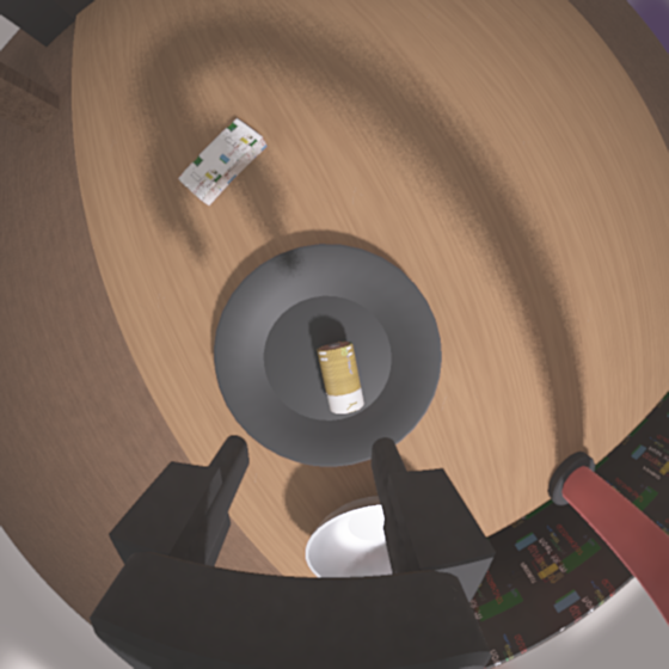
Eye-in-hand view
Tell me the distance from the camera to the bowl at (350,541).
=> 327 millimeters.
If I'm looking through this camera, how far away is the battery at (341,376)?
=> 261 millimeters.
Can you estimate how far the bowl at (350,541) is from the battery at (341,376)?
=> 247 millimeters.
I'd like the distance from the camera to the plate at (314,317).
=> 287 millimeters.
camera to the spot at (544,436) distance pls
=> 312 millimeters.
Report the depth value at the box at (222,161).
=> 245 millimeters.
